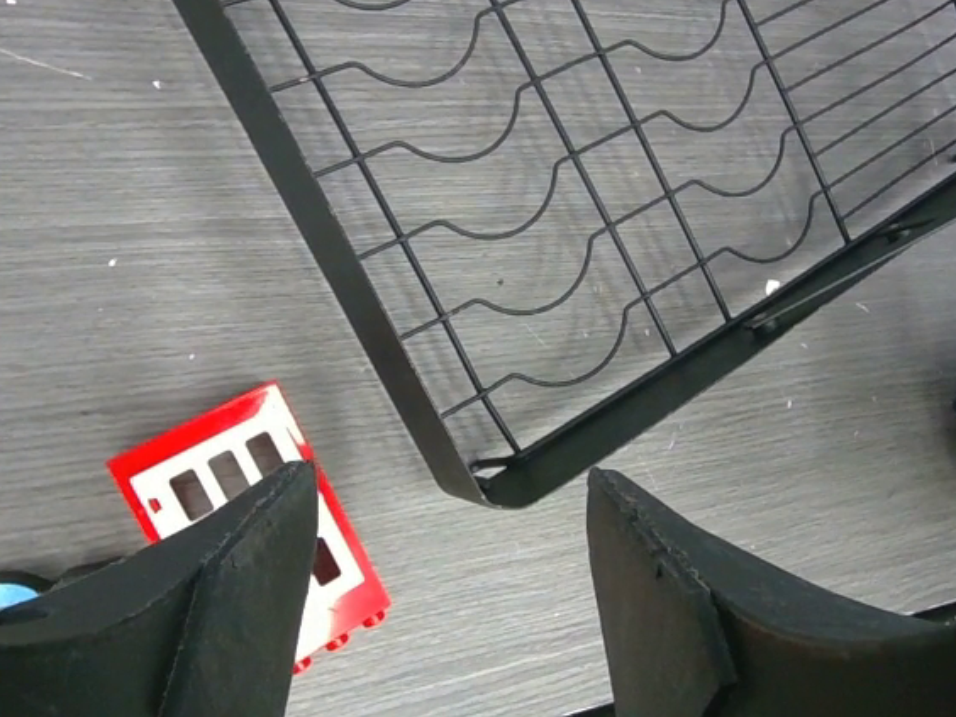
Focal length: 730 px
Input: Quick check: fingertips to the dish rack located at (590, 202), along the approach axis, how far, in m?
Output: 0.211 meters.
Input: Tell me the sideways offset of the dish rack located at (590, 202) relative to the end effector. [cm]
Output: 6.4 centimeters right.
